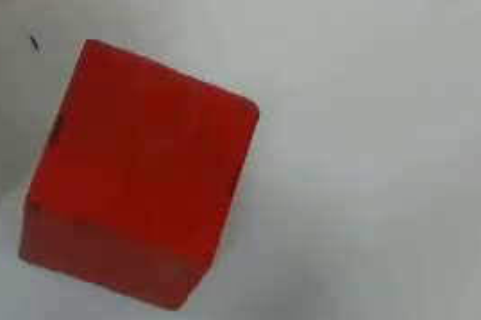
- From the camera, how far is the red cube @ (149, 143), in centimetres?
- Maybe 28.0 cm.
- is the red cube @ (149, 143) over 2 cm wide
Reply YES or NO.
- YES
